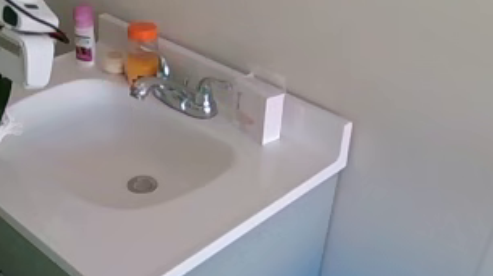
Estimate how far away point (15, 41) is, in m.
0.896
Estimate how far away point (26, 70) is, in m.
0.880
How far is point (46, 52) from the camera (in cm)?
89.1
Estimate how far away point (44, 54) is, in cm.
88.9
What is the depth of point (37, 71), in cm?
89.1
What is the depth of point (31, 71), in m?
0.883
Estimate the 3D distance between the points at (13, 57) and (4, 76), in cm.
5.2
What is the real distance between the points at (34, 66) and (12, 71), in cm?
4.5
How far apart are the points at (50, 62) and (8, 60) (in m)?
0.062
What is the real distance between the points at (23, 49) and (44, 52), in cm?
3.0
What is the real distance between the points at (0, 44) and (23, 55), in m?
0.061
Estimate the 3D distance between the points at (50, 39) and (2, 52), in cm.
7.8
